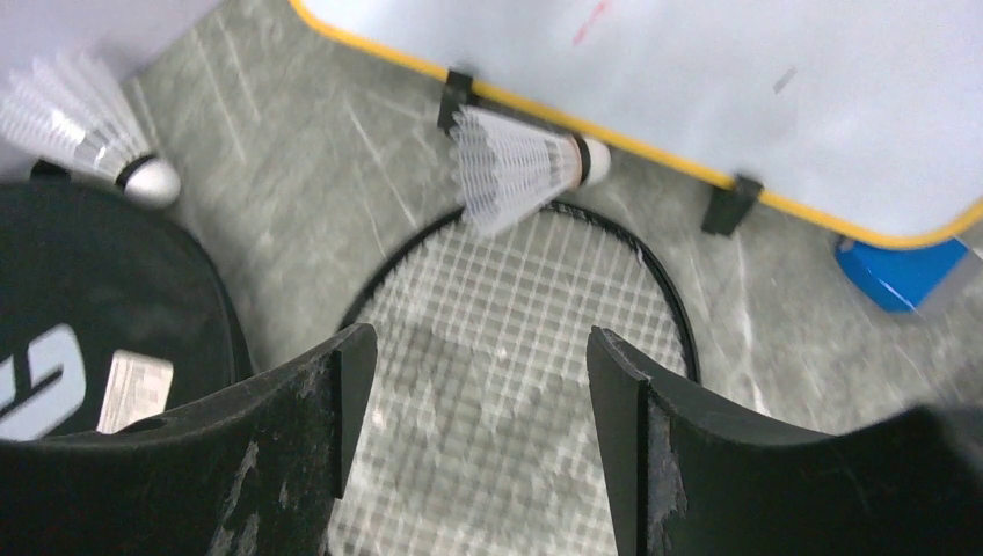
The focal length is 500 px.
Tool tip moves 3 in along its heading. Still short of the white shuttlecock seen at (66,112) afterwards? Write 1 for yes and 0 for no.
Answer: 1
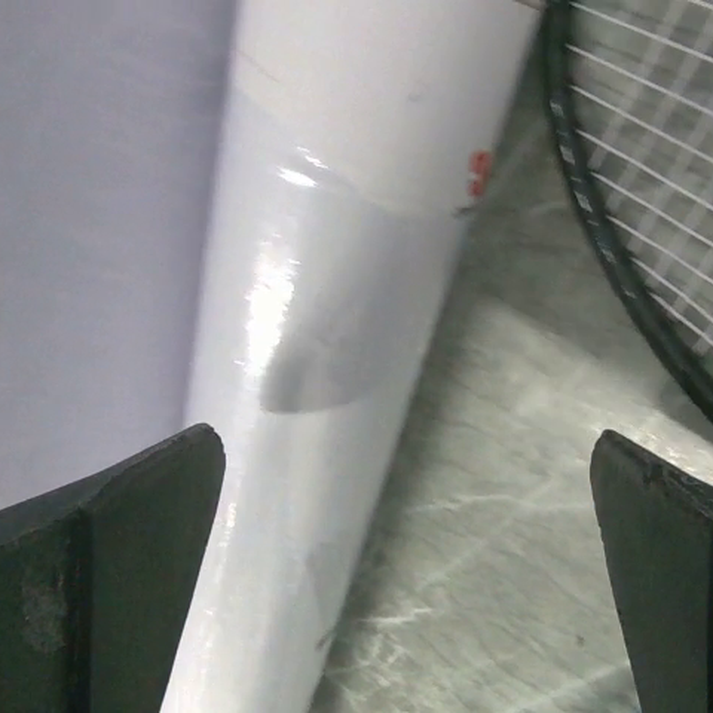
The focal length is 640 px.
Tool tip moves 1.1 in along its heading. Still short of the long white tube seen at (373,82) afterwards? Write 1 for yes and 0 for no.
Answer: 1
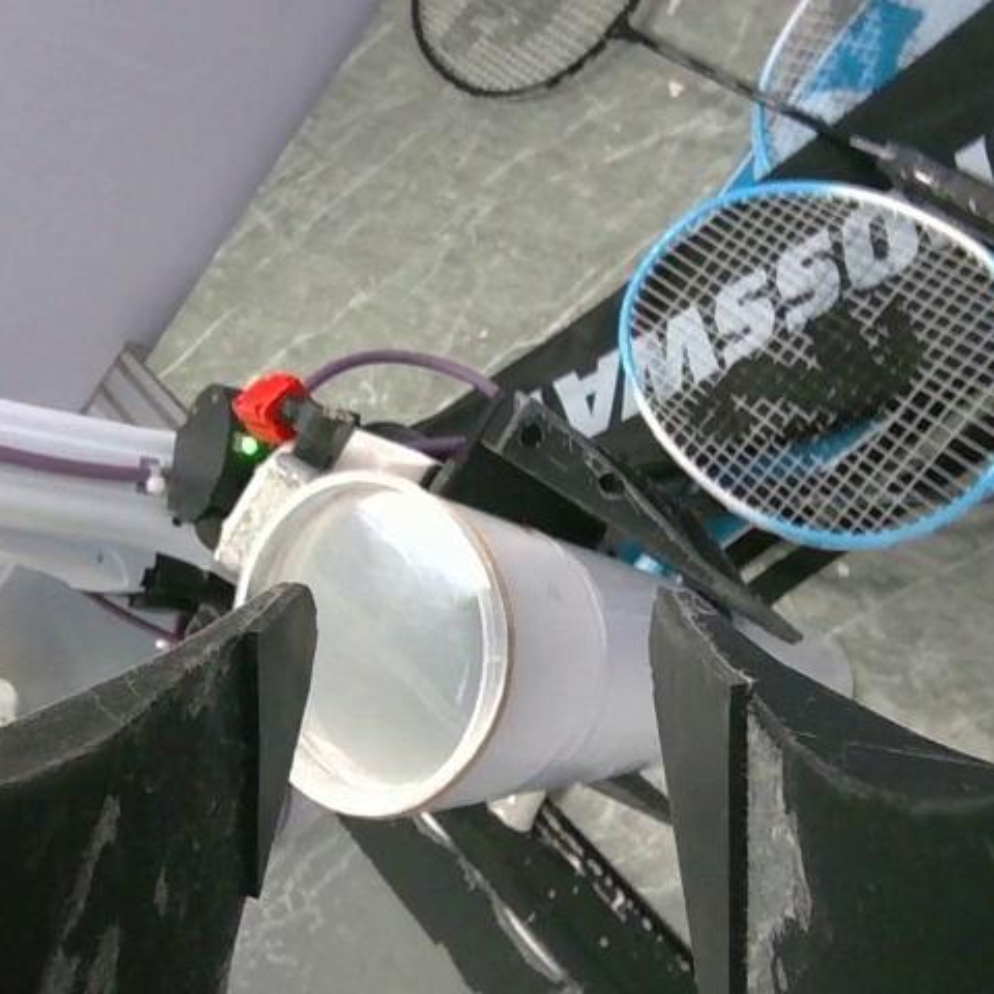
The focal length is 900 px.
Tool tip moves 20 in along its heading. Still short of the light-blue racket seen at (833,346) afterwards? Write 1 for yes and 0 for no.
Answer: 0
